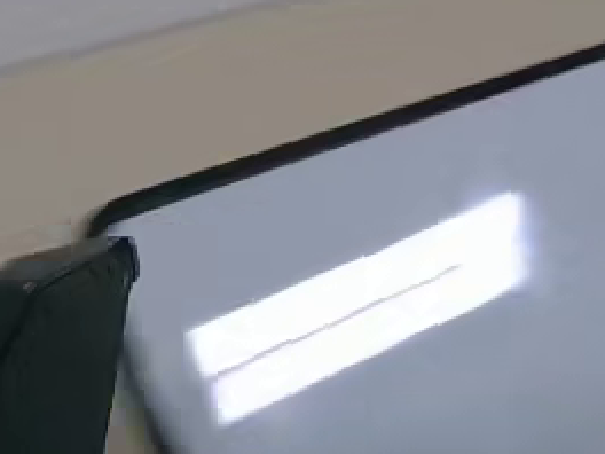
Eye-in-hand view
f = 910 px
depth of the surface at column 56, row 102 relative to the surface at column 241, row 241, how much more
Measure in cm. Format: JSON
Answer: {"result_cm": 29.8}
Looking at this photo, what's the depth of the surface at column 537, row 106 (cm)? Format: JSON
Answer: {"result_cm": 23.5}
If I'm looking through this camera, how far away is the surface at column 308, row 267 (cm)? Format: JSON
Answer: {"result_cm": 19.9}
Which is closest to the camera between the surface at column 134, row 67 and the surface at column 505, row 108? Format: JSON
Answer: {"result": "surface at column 505, row 108"}
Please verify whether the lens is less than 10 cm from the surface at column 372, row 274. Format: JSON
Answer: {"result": false}
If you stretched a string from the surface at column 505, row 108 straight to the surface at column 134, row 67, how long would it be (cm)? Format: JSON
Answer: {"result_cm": 33.2}
